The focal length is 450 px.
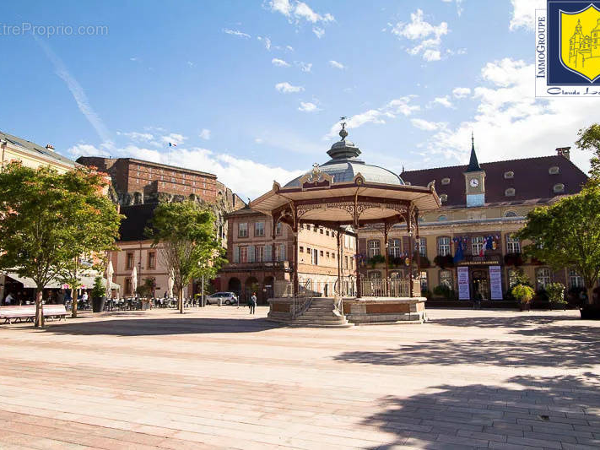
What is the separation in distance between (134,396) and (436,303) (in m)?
44.8

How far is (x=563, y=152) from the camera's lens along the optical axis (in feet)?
178

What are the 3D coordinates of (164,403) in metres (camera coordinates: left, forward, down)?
(1.94, 6.34, 2.55)

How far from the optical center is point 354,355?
1090 cm

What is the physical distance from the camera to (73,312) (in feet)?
85.6

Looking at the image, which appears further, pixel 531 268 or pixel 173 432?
pixel 531 268

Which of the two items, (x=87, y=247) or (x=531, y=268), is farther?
(x=531, y=268)

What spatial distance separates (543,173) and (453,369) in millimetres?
49760

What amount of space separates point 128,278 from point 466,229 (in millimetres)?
42816

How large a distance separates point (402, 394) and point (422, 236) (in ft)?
157

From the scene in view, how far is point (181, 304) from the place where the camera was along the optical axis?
33507 mm

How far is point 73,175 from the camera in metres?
21.9

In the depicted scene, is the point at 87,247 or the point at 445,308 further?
the point at 445,308

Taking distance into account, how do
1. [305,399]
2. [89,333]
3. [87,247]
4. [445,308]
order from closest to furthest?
[305,399] → [89,333] → [87,247] → [445,308]

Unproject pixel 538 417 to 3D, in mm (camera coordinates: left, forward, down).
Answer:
(-3054, 5704, 2460)

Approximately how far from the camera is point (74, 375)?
8434 mm

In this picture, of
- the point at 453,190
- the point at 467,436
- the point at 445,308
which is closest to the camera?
the point at 467,436

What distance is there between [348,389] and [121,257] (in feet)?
191

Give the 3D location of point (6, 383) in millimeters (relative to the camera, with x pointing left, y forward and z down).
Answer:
(5055, 7654, 2731)

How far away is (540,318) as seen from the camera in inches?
1016

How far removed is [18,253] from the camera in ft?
64.4

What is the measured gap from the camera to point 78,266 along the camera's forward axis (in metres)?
22.4

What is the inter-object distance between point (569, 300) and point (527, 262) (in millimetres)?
6505
